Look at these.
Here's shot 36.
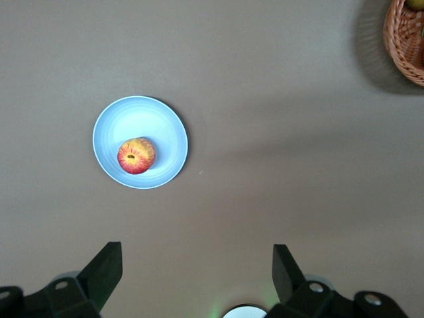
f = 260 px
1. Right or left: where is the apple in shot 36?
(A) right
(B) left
B
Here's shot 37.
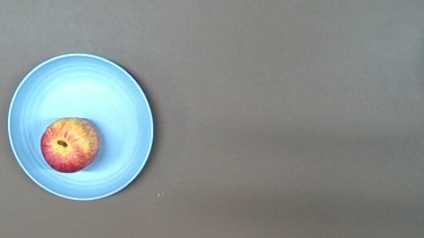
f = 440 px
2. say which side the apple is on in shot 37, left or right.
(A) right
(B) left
B
